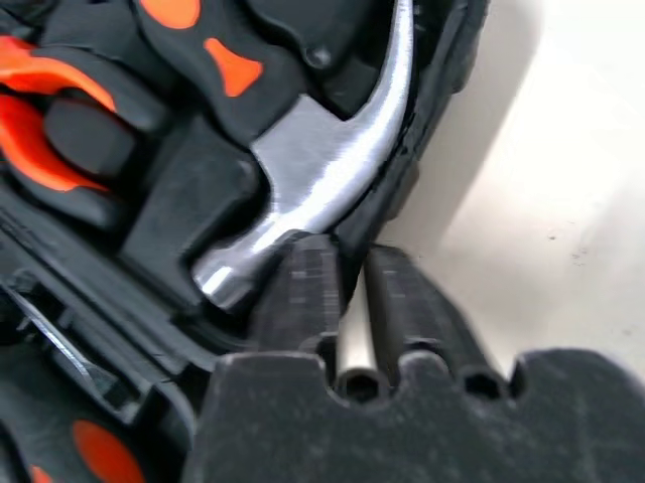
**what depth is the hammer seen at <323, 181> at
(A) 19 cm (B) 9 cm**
B

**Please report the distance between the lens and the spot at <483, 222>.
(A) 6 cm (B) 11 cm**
B

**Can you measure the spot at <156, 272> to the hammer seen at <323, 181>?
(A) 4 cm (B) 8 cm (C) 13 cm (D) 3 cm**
A

